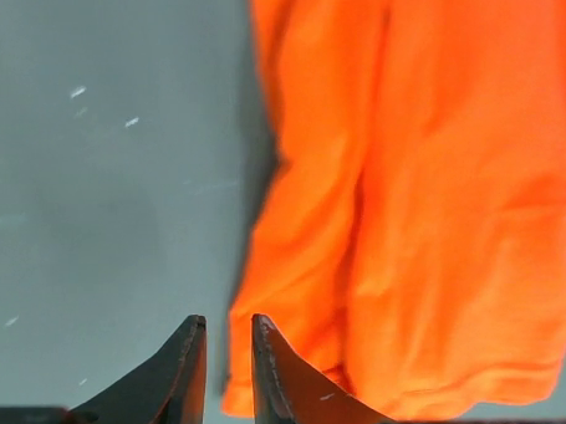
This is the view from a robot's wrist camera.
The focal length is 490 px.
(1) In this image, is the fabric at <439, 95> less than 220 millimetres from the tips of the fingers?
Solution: Yes.
